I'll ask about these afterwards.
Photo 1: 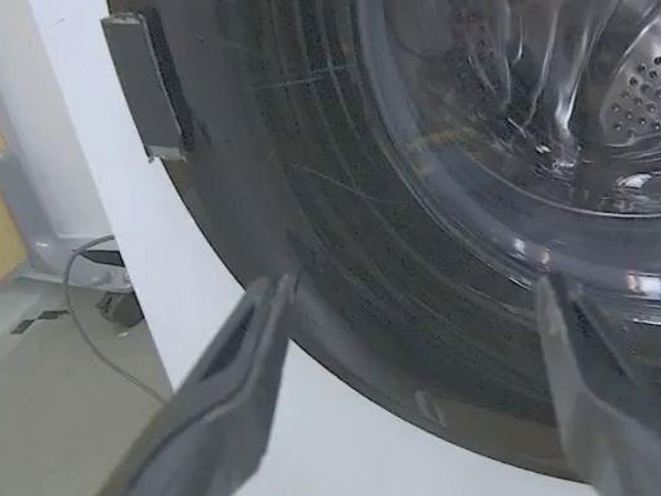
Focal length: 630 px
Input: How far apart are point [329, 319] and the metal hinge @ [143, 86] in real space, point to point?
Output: 5.4 in.
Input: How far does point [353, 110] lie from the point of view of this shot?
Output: 11.5 in.
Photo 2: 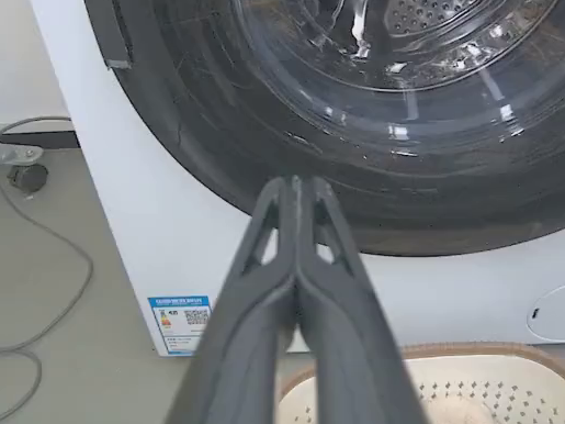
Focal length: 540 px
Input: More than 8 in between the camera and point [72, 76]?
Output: Yep.
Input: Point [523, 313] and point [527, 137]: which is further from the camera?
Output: Point [523, 313].
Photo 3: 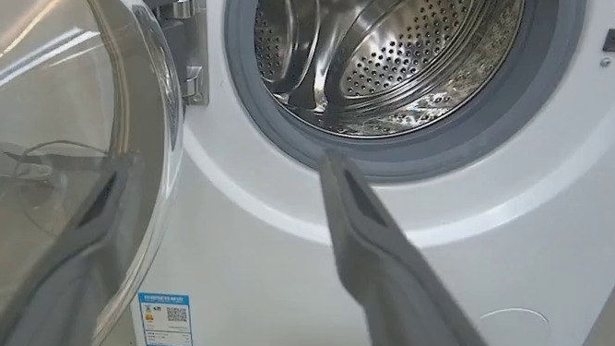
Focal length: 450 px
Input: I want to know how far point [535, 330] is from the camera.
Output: 25.1 in.
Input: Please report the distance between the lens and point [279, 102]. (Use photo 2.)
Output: 17.6 in.
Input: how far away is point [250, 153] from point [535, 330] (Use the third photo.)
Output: 17.5 in.
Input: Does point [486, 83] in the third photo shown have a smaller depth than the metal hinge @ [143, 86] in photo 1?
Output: Nope.
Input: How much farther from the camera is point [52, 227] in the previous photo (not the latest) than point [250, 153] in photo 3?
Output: 18.1 in.
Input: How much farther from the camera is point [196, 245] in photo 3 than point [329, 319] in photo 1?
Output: 8.6 in.
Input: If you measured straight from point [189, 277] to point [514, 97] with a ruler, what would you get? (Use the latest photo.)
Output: 16.7 in.
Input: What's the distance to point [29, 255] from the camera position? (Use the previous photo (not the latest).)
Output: 35.7 in.
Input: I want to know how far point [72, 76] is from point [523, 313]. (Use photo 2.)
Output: 20.6 in.
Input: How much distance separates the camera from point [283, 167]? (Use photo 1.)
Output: 11.4 in.
